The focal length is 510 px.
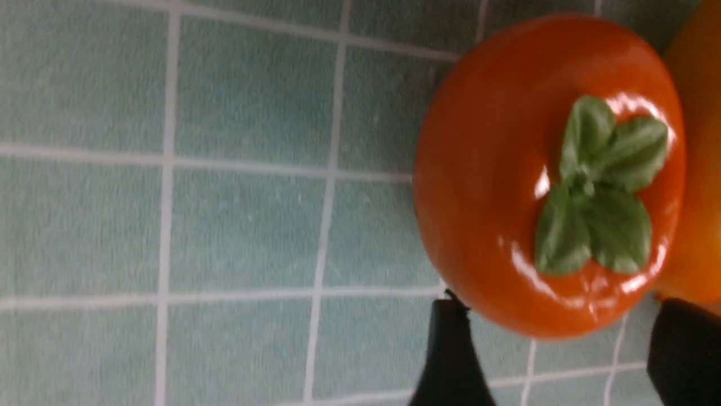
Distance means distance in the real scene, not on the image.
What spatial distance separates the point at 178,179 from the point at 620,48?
0.403 feet

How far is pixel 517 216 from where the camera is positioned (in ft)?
0.403

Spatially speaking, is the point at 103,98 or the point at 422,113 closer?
the point at 103,98

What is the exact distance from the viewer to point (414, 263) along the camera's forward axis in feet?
0.589

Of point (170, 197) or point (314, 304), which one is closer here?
point (170, 197)

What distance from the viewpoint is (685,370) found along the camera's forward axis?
10.6 cm

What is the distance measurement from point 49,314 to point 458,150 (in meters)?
0.120

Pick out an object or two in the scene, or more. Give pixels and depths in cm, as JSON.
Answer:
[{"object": "green leafy cap", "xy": [617, 222], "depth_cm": 12.5}]

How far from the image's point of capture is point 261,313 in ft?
0.535

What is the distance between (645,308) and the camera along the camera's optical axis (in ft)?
0.746

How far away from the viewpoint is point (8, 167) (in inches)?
5.17

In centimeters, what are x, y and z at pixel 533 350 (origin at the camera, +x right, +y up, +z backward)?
(7.0, -5.8, -20.9)

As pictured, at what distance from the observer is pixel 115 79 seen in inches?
5.36

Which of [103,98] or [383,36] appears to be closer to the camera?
[103,98]

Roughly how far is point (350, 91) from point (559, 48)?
0.205 feet

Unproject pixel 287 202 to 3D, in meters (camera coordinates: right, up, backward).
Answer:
(-0.024, 0.002, -0.159)

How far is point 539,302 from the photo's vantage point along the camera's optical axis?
0.424 feet
